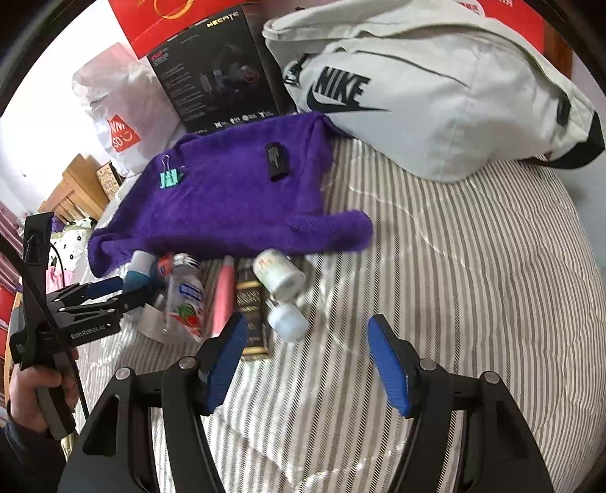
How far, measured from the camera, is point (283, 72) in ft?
0.978

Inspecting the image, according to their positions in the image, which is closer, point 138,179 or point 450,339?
point 450,339

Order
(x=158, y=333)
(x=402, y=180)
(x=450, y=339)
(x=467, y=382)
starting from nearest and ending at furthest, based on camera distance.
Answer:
(x=467, y=382) < (x=450, y=339) < (x=158, y=333) < (x=402, y=180)

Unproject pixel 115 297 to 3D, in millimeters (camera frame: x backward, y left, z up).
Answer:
(-162, 183, -37)

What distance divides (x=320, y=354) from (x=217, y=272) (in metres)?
0.126

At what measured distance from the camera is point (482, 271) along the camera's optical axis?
0.156 m

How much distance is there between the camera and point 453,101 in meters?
0.127

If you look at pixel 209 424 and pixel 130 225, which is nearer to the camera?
pixel 209 424

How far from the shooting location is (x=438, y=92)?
0.430 ft

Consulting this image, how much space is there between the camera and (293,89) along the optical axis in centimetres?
29.4

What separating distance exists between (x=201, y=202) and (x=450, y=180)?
299 millimetres

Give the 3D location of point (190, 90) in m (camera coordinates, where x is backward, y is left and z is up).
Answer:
(-0.309, 0.219, 0.310)

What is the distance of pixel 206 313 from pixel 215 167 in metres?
0.227

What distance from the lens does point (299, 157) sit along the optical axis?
0.268m

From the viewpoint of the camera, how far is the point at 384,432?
11.7cm

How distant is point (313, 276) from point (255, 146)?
0.230 m

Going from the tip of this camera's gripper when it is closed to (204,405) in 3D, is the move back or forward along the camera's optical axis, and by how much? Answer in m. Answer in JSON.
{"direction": "back", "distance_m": 0.072}

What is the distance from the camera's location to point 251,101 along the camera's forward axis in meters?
0.334

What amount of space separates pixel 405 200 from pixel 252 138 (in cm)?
23.4

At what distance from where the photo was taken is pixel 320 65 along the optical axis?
222mm

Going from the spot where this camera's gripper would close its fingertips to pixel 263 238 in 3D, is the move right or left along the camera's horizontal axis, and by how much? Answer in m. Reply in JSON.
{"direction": "left", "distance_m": 0.036}

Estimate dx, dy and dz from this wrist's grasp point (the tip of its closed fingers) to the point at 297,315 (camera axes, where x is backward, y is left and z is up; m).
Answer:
(-0.028, 0.009, -0.003)

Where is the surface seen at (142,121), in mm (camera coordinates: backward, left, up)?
(-307, 321, 262)

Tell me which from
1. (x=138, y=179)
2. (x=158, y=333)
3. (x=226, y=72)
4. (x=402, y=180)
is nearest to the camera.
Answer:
(x=158, y=333)

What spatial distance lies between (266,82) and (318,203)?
27.6 centimetres

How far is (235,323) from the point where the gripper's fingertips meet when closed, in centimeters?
4.5

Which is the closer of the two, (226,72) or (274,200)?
(274,200)
